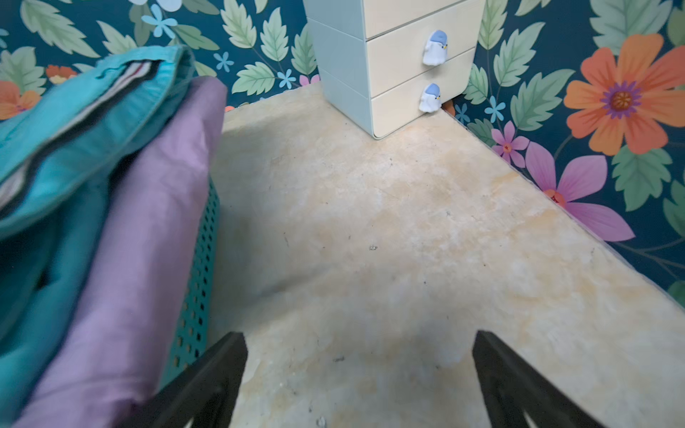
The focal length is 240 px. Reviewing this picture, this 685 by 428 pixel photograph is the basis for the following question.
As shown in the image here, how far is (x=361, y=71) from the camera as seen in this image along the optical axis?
25.7cm

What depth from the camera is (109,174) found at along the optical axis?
0.345ft

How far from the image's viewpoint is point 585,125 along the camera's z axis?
0.764 feet

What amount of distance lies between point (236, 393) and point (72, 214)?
3.22 inches

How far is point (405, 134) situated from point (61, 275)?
31.0cm

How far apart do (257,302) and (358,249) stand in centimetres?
9.7

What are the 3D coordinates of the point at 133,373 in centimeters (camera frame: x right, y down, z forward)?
(-6.1, 4.3, 6.8)

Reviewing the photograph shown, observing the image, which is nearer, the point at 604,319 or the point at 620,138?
the point at 604,319

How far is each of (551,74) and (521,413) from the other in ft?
0.993

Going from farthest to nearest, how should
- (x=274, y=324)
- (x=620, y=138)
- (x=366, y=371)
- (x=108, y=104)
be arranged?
1. (x=620, y=138)
2. (x=274, y=324)
3. (x=366, y=371)
4. (x=108, y=104)

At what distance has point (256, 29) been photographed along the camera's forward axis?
0.374 metres

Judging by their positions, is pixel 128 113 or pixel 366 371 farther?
pixel 366 371

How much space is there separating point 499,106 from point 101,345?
0.395m

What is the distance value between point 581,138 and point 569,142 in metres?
0.011

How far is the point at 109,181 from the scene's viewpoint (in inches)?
4.14

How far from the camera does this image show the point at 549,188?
284 millimetres

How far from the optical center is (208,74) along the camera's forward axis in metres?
0.392

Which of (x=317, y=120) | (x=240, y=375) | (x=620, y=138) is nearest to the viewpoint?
(x=240, y=375)

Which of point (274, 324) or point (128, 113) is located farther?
point (274, 324)

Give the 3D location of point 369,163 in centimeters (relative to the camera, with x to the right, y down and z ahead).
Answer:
(2.7, -5.3, 28.8)

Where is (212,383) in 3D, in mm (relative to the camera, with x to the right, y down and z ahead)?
(-40, 48, 71)

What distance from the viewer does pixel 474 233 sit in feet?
0.707

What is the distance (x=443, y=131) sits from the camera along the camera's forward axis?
30.5 centimetres
